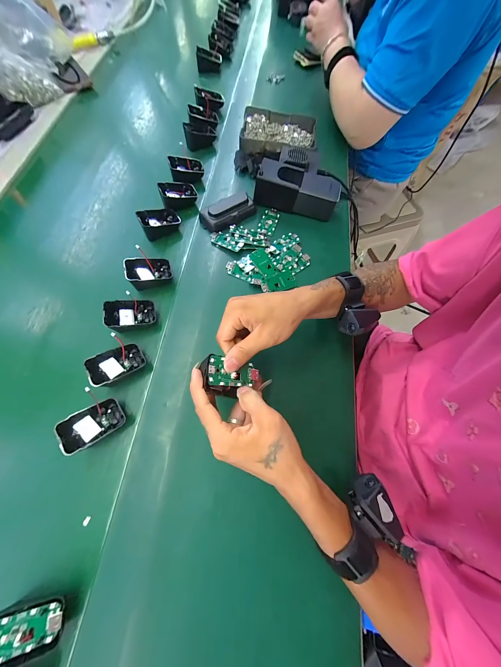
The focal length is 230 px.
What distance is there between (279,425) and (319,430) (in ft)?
0.469

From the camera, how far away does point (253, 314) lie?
10.00 inches

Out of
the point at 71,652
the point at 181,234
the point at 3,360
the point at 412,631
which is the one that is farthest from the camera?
the point at 3,360

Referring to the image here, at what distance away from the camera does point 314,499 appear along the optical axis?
21.4 cm

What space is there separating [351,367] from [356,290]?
119 mm

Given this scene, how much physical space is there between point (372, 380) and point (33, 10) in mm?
1013

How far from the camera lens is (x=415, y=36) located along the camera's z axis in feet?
1.323

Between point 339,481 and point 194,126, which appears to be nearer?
point 339,481

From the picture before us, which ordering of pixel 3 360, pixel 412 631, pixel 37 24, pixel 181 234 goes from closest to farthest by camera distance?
pixel 412 631
pixel 181 234
pixel 37 24
pixel 3 360

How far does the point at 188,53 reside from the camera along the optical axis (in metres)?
0.807

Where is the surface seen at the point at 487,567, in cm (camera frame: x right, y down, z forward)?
(20.8, 20.6, 20.5)

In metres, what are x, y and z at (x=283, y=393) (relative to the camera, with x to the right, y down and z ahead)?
(0.052, 0.093, 0.361)

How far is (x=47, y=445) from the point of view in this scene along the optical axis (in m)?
0.802

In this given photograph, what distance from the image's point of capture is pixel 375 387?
40.6 centimetres

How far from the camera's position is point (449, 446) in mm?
294

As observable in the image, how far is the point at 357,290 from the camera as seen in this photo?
314 millimetres

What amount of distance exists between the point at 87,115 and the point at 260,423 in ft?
3.047

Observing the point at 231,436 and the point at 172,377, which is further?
the point at 172,377

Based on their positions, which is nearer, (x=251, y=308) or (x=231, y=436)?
(x=231, y=436)

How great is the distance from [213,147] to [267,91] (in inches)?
12.70

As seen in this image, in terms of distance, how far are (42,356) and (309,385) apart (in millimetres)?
1026

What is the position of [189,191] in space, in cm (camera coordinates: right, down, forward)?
(-12.4, -28.8, 47.1)

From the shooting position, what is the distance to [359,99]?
495 millimetres
